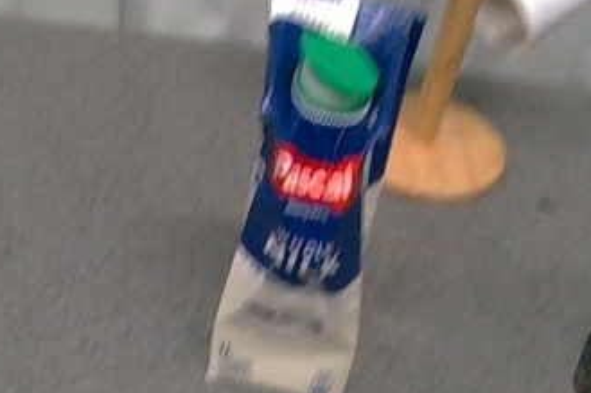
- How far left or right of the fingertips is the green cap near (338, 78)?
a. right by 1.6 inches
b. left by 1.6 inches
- a. right by 1.6 inches
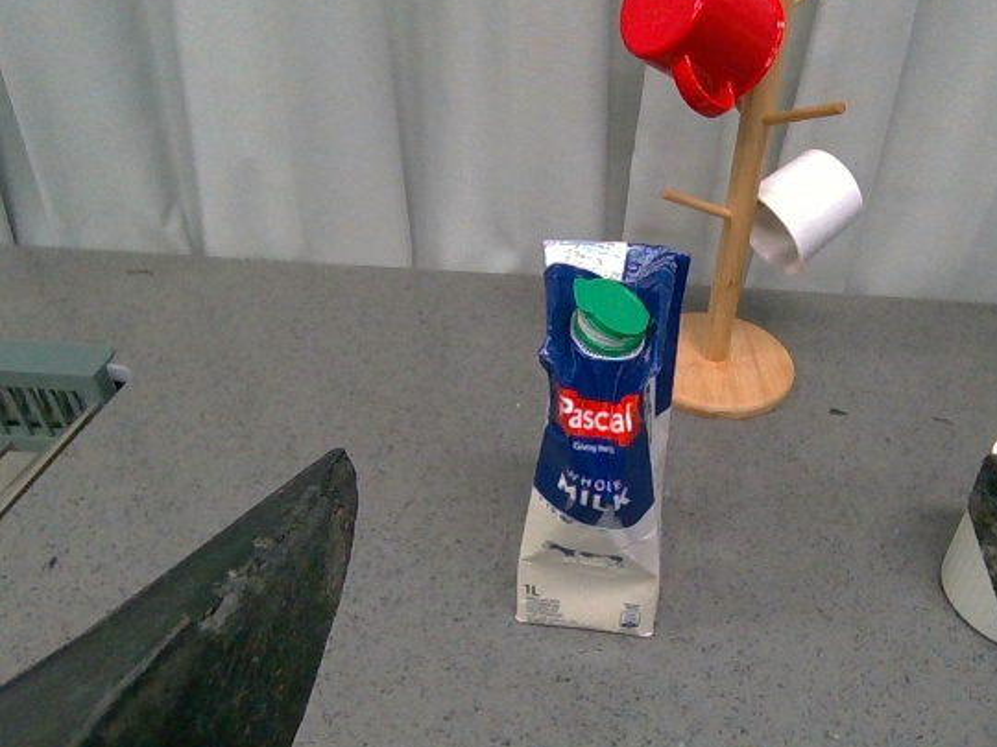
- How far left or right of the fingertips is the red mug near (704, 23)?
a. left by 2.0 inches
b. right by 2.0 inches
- b. right by 2.0 inches
